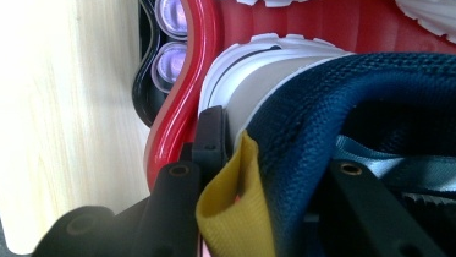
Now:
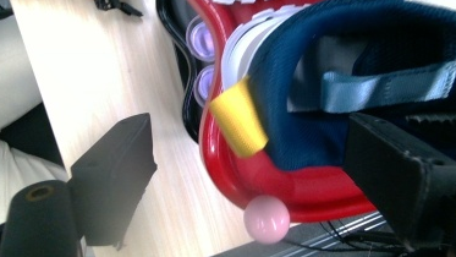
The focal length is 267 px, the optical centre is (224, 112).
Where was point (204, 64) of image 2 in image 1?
[170, 39]
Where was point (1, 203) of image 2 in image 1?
out of view
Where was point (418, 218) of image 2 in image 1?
on the gripper
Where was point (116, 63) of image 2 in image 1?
[63, 4]
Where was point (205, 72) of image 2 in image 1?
[169, 49]
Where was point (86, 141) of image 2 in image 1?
[8, 89]
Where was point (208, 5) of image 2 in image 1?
out of view
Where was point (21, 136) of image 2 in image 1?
out of view
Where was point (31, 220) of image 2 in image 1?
on the gripper
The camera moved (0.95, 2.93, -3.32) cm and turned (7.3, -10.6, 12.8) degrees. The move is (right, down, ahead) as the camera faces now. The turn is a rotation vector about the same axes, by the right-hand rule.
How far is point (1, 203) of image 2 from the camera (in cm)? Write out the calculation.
Match in image 1: out of view, so can't triangulate
Depth ~ 51.2 cm
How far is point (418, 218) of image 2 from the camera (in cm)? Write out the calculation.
Match in image 1: it moves with the camera, so can't triangulate
Depth ~ 6.5 cm
